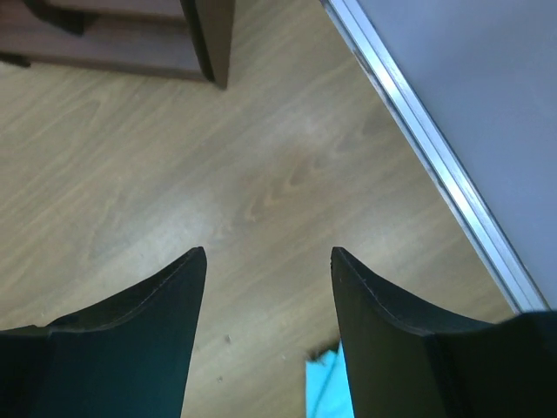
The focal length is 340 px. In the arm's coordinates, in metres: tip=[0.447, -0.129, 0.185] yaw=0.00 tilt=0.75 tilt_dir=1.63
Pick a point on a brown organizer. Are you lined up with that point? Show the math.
Brown organizer: pixel (167, 38)
Going straight down, the gripper lands at: (283, 209)
Gap right in the picture ≈ -0.083 m
Gap up in the picture ≈ 0.135 m
Picture right, in the arm's axes = (cos(yaw), sin(yaw)) = (cos(0.00), sin(0.00)) = (1.000, 0.000)
Picture up, in the arm's axes = (-sin(yaw), cos(yaw)) = (0.000, 1.000)
Move = gap right × picture right + gap up × picture up = -0.083 × (1.000, 0.000) + 0.135 × (0.000, 1.000) = (-0.083, 0.135) m
Target = tip + move = (0.447, -0.129) + (-0.083, 0.135) = (0.364, 0.006) m
Distance to move = √((-0.083)² + 0.135²) = 0.158 m
Lined up (within 0.02 m)? 0.158 ≥ 0.02, so no
